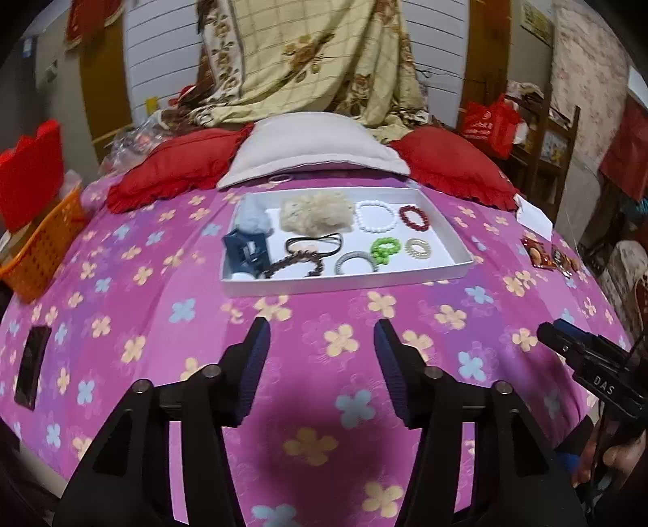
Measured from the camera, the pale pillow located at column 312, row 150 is 490 mm away.
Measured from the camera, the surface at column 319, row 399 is 210 mm away.
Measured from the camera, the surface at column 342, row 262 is 336 mm away.
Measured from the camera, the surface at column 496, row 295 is 296 mm away.
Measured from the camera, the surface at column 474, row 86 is 919 mm away.
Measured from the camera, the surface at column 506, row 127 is 824 mm away.
